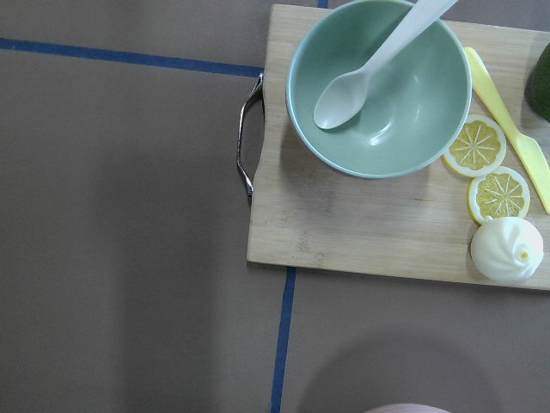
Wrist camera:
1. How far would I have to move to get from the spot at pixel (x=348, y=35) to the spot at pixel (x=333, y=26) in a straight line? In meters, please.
0.021
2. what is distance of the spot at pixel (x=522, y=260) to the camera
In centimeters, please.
33.3
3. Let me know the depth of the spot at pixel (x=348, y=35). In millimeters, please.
320
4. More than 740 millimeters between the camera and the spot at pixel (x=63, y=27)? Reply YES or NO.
NO
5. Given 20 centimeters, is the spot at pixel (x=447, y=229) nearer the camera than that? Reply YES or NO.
NO
